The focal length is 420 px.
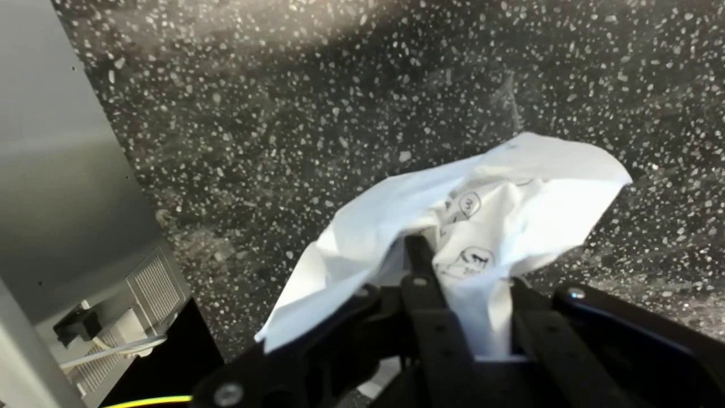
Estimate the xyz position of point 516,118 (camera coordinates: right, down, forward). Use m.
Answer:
(0.062, -0.036, 0.167)

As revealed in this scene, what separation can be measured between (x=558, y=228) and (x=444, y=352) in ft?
0.25

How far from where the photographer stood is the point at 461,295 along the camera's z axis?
118mm

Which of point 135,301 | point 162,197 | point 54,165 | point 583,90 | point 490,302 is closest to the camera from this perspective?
point 490,302

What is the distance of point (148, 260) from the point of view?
0.69 metres

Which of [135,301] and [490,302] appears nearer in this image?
[490,302]

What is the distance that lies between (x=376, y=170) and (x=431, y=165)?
0.92 inches

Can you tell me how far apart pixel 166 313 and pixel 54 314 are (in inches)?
7.55

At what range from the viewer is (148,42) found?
16.3cm

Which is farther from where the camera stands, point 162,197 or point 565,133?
point 162,197

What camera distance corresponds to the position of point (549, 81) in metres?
0.16

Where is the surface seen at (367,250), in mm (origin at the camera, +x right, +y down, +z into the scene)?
(1, 15, 145)

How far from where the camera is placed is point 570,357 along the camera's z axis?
0.09 m

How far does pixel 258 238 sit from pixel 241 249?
0.01 meters

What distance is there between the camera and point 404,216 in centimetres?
14.6

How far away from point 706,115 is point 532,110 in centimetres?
6.7

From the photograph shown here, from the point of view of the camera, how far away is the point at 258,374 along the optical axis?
87 millimetres

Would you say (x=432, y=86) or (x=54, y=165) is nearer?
(x=432, y=86)

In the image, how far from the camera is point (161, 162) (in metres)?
0.18

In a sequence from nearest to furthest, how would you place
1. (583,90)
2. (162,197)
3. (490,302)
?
(490,302) → (583,90) → (162,197)

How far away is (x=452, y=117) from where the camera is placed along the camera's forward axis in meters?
0.17

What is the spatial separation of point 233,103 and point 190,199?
50 millimetres

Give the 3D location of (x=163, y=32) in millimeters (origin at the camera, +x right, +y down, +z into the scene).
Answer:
(-78, -68, 162)
